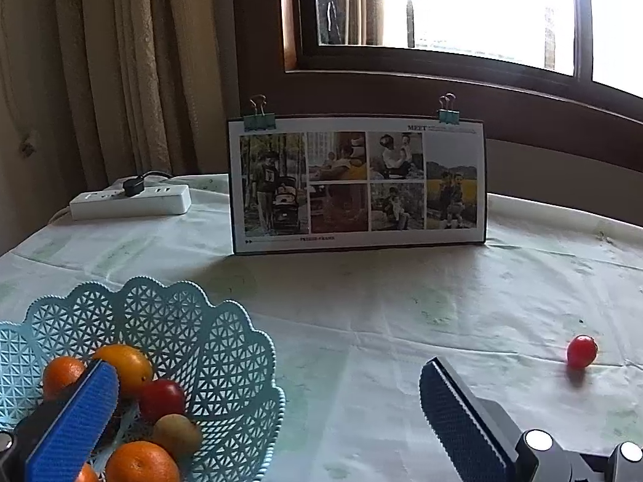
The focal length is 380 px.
Query: Is the white power strip closest to the right or left edge of the photo?
Result: Left.
Query: Which edge of the photo, left or right, is the white power strip nearer to?
Result: Left.
Query: Suppose a depth sensor's output is colored so far things are bright and near things are dark. Which of the white power strip or the brown fruit @ <175, 432> shows up darker?
Result: The brown fruit.
Query: If the camera pans left, does the brown fruit @ <175, 432> leave the frame earlier or later than whatever is at the centre right now?
Result: Later.
